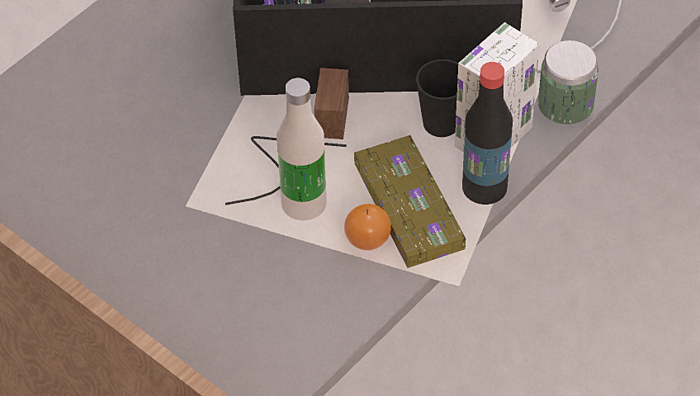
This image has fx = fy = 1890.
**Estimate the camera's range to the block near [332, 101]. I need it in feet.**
Around 8.3 feet

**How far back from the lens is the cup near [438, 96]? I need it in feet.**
Around 8.4 feet

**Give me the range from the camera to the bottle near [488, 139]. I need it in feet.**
Around 7.8 feet

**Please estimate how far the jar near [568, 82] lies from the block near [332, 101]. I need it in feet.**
Around 1.0 feet

